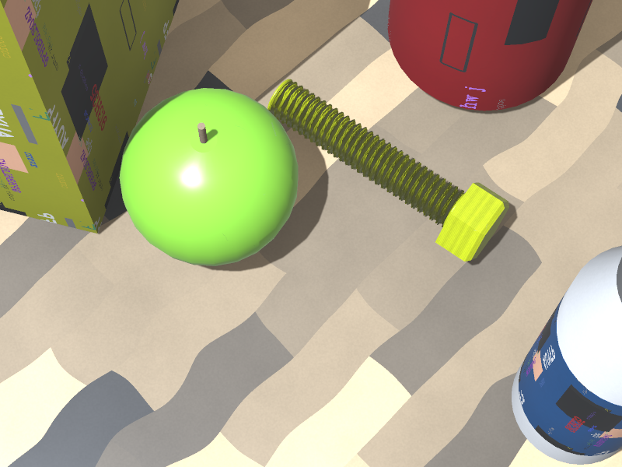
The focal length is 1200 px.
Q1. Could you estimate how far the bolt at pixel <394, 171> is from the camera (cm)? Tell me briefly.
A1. Close to 42.8 cm.

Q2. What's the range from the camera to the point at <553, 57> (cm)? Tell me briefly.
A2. Roughly 42.9 cm from the viewpoint.

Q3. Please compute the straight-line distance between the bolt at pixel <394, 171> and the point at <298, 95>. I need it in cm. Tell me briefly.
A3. Roughly 4.6 cm in a straight line.

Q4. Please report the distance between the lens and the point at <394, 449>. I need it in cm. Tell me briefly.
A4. Approximately 41.0 cm.

